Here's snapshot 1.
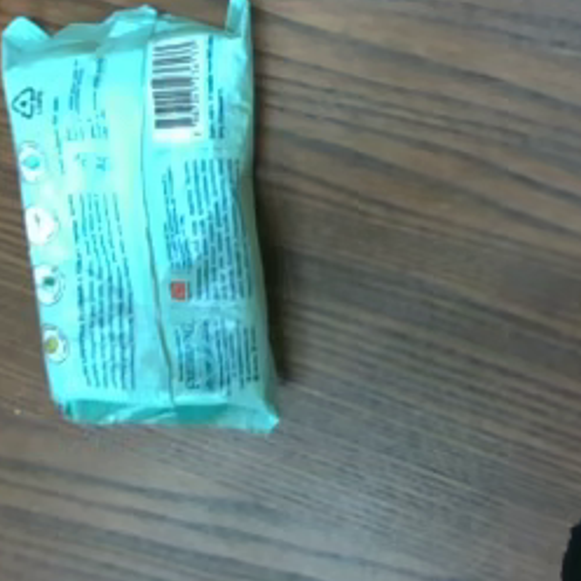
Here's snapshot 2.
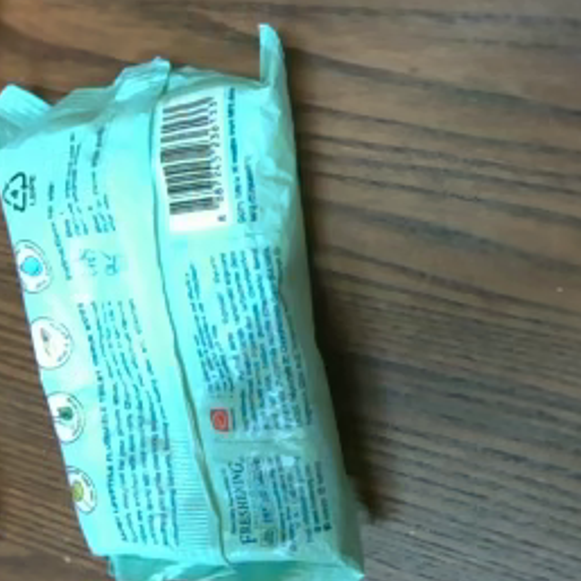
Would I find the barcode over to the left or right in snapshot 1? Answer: left
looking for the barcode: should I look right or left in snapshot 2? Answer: left
